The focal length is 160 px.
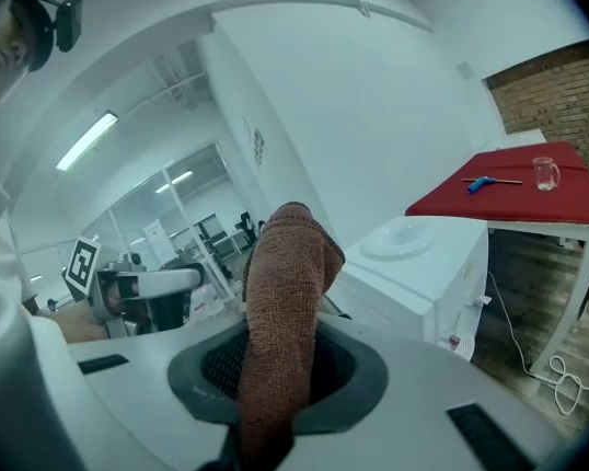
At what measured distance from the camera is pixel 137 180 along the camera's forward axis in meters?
1.87

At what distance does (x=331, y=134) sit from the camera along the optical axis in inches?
23.17

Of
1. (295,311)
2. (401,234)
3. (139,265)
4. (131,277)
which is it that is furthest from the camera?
(401,234)

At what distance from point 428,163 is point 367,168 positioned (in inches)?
18.06

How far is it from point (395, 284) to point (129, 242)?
343.9cm

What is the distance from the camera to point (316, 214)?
28.16 inches

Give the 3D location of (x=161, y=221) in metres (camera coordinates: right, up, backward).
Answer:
(-2.115, 0.209, -2.167)

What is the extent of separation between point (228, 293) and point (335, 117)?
2660mm

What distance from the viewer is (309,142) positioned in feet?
1.87

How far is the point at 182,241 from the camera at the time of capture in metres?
2.29

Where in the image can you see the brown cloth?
(284, 309)

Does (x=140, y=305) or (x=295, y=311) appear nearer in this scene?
(x=295, y=311)

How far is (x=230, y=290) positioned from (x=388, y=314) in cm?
262.2

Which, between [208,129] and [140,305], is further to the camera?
[208,129]

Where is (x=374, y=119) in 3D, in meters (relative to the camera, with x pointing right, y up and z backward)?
(0.379, 0.525, -0.632)

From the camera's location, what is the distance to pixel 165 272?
0.16 metres

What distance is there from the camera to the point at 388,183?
0.68 m

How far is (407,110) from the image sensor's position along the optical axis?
2.226 ft
